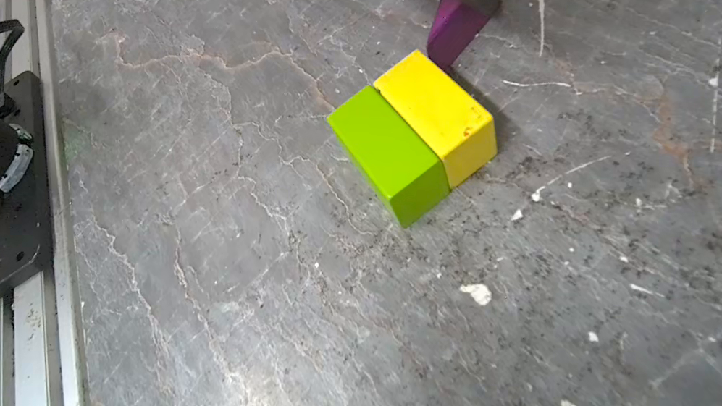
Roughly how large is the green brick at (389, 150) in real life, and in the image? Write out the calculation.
True size ~ 6.5 cm
Edge pixels: (349, 99), (432, 206)
Size in the image = sqrt((432 - 349)**2 + (206 - 99)**2) = 135 px
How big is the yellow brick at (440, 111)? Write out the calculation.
True size ~ 6.4 cm
Edge pixels: (402, 61), (482, 166)
Size in the image = sqrt((482 - 402)**2 + (166 - 61)**2) = 132 px
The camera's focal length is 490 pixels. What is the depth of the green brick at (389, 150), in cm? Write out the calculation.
Depth = focal length * true size / size in the image = 490 * 6.5 / 135 = 23.6 cm
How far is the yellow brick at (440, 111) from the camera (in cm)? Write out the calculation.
Depth = focal length * true size / size in the image = 490 * 6.4 / 132 = 23.8 cm
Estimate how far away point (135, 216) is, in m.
0.303
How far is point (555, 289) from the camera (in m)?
0.200
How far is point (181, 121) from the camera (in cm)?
33.5
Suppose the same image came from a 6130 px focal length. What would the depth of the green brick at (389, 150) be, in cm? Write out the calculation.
Depth = focal length * true size / size in the image = 6130 * 6.5 / 135 = 295.1 cm
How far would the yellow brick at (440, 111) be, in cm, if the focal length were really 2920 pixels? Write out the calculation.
Depth = focal length * true size / size in the image = 2920 * 6.4 / 132 = 141.6 cm
